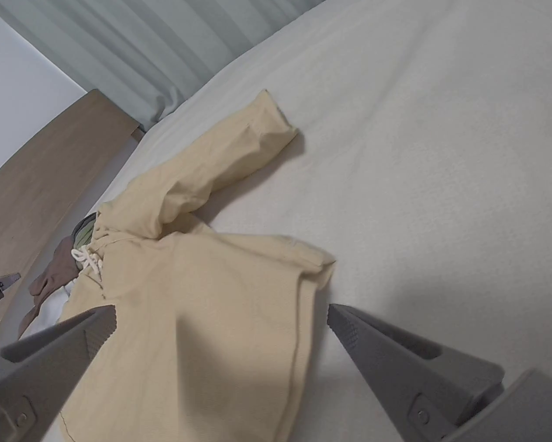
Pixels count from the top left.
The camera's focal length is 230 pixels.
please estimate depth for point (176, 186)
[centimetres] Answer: 15 centimetres
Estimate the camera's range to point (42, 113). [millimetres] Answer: 711 millimetres
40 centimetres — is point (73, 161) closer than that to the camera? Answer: no
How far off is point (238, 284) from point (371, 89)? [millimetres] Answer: 182 millimetres
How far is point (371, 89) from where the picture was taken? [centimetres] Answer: 17 centimetres
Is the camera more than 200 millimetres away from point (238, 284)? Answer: no
